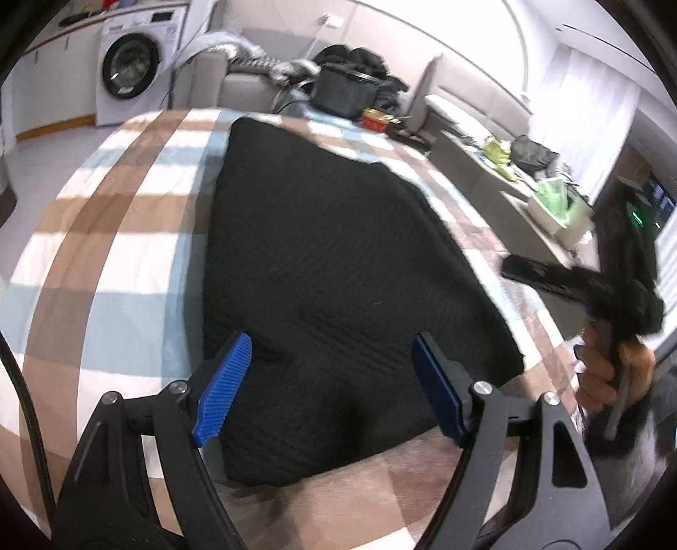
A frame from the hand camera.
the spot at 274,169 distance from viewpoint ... 27 centimetres
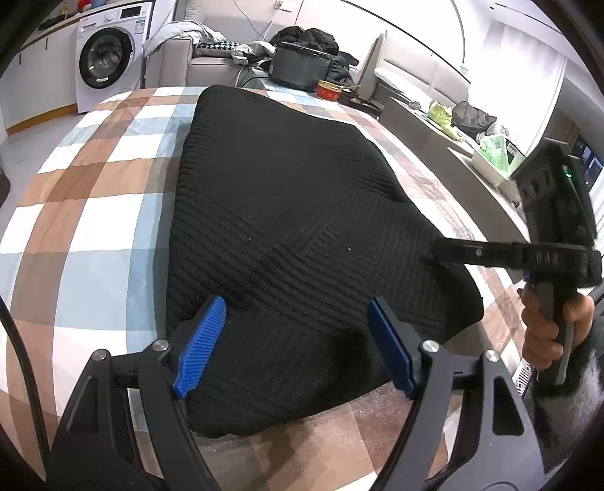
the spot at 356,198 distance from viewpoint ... 24 centimetres
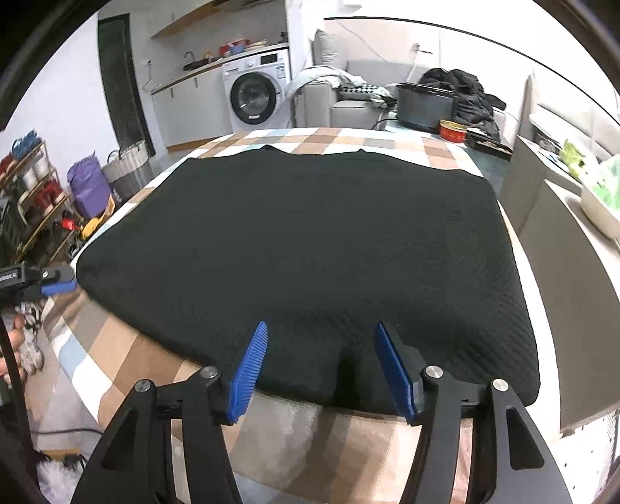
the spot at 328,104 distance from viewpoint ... 145 centimetres
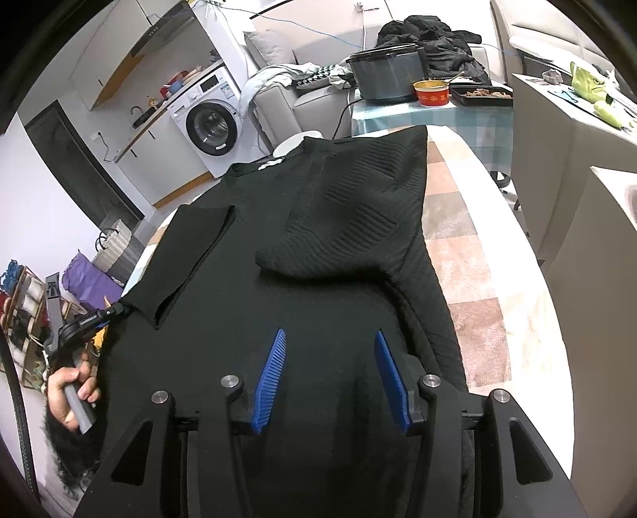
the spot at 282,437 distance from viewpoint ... 15 centimetres
